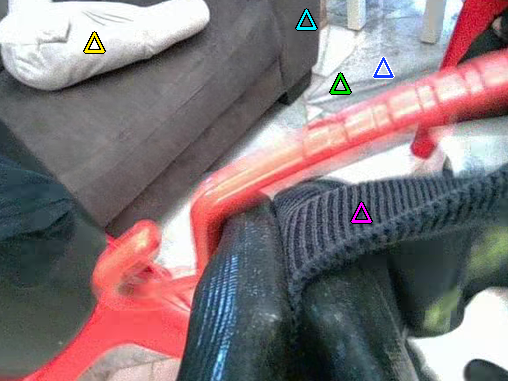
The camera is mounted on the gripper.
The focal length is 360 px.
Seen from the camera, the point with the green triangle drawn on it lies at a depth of 113.9 cm.
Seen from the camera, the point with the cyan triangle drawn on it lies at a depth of 97.0 cm.
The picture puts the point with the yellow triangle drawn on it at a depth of 64.5 cm.
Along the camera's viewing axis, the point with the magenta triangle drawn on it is 6.5 cm out.
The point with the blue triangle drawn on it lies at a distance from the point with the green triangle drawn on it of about 15.0 cm.
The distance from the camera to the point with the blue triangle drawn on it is 114.0 cm.
